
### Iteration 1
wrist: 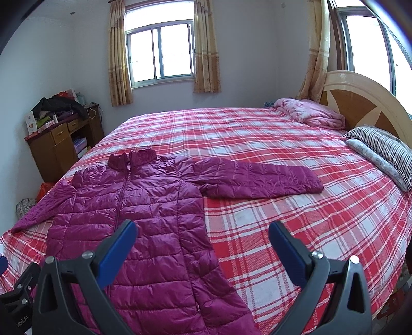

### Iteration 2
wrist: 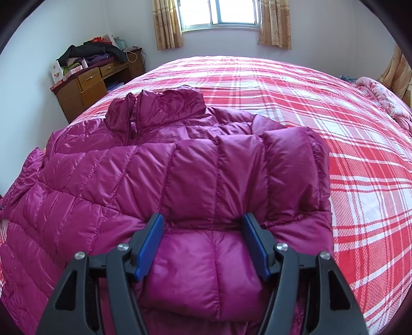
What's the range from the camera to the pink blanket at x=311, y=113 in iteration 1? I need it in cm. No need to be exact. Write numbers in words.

Eighty-seven centimetres

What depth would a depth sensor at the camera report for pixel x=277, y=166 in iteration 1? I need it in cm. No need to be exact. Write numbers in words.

Forty-five centimetres

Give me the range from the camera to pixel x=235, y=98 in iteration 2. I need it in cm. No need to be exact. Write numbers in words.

Twenty-eight centimetres

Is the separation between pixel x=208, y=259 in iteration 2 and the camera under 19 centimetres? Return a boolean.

True

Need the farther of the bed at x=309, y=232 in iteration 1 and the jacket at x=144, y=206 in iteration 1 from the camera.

The jacket

